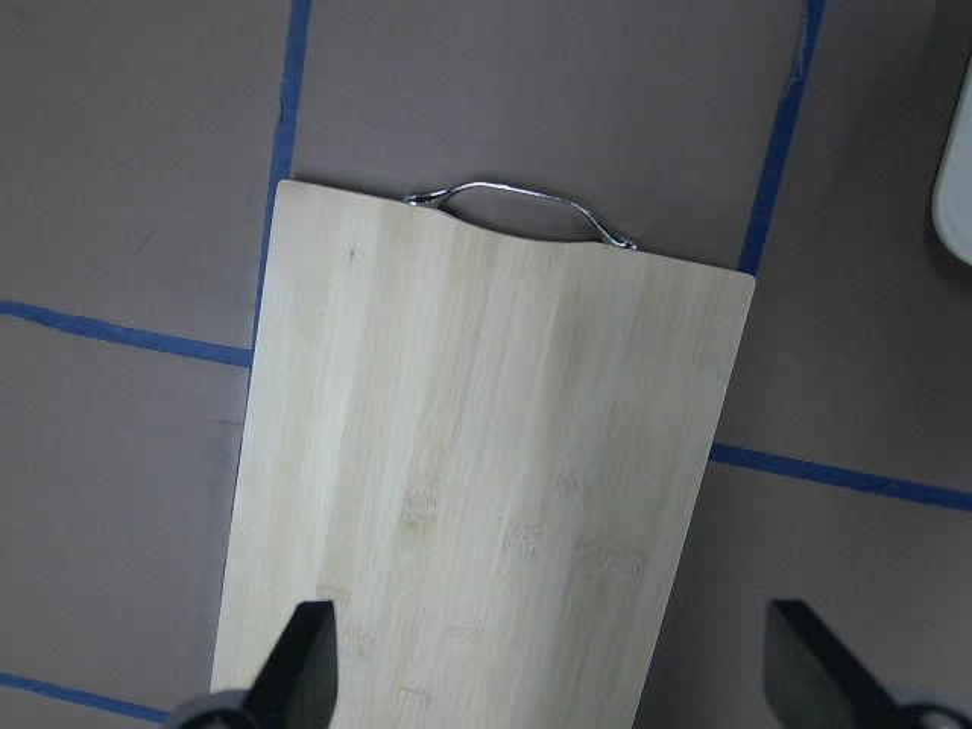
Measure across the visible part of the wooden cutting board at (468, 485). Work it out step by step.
Actual span ≈ 23.9 cm
Edges: (244, 439), (686, 530)
Span in the image = sqrt((686 - 244)^2 + (530 - 439)^2) = 451 px
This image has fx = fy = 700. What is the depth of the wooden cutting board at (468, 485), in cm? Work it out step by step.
Depth = focal length * actual span / span in the image = 700 * 23.9 / 451 = 37.1 cm
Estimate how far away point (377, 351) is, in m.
0.36
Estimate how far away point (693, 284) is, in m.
0.34
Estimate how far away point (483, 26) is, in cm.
34.1
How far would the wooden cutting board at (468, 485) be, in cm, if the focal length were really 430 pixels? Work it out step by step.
Depth = focal length * actual span / span in the image = 430 * 23.9 / 451 = 22.8 cm
